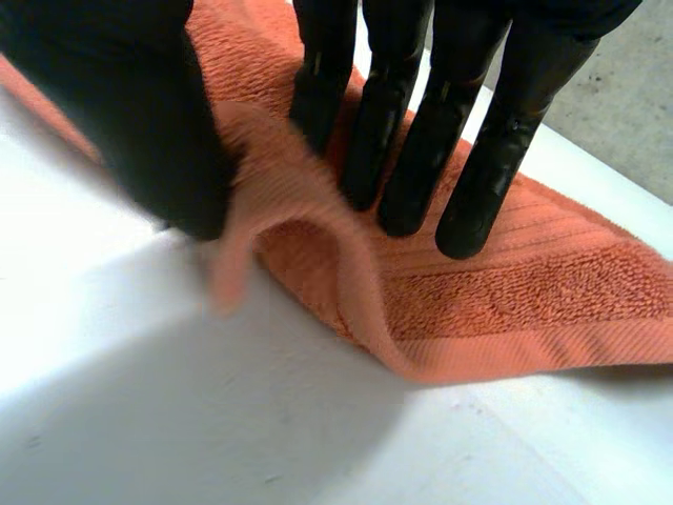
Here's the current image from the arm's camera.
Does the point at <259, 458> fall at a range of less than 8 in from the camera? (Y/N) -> Y
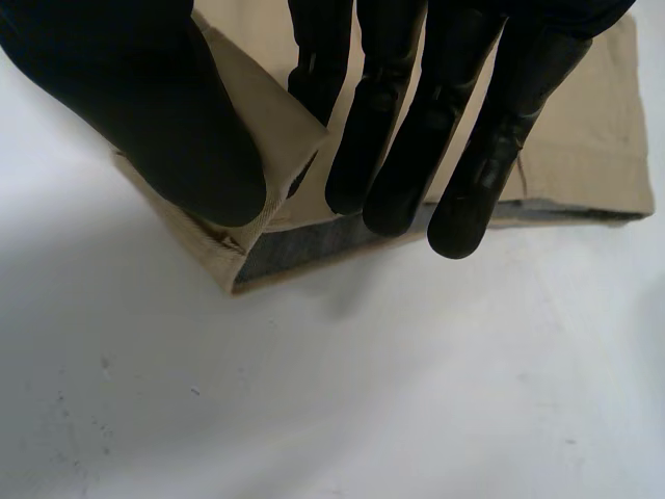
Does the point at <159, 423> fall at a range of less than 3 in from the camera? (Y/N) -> N
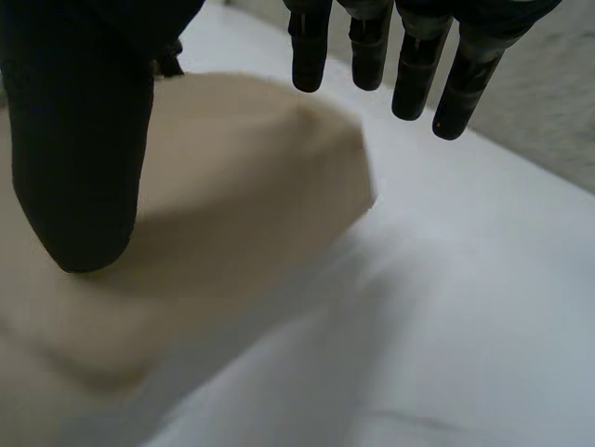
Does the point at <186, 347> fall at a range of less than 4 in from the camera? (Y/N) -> N
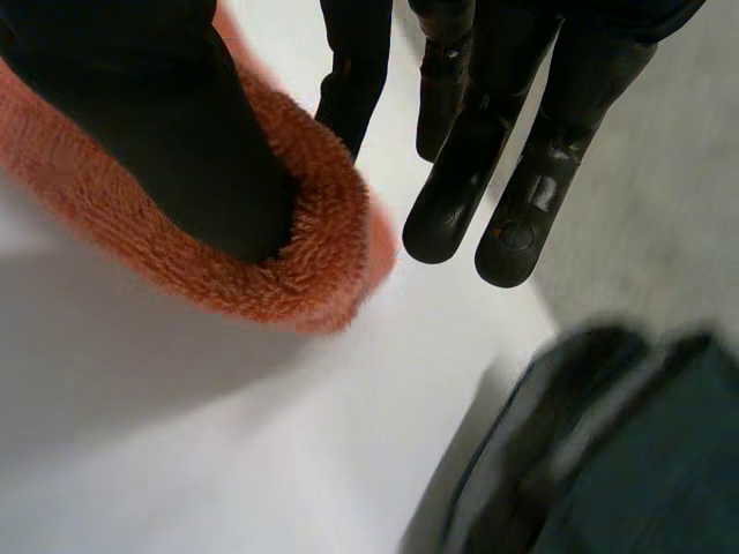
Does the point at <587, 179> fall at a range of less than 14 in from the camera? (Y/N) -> N
